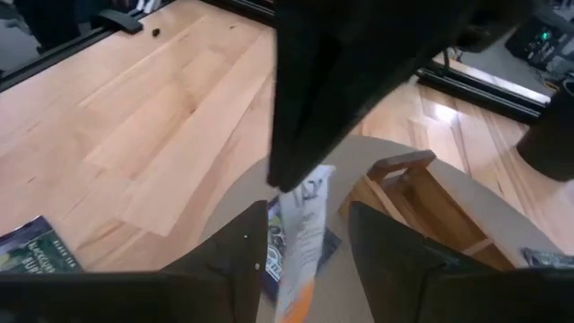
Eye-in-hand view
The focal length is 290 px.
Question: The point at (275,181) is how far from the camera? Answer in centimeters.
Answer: 9.7 cm

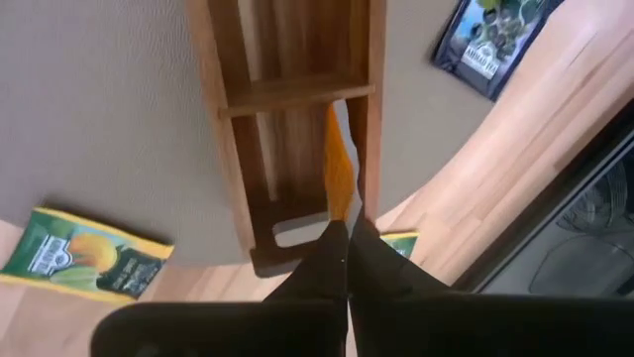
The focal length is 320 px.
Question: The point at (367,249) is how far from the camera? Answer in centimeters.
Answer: 8.2 cm

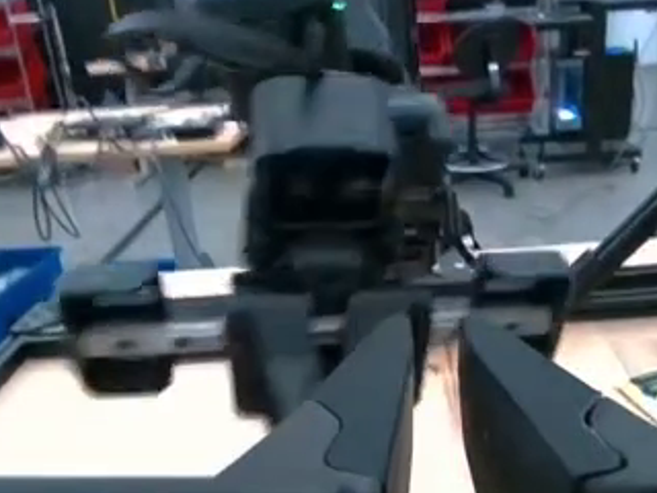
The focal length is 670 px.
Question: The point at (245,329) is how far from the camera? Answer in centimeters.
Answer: 22.1 cm

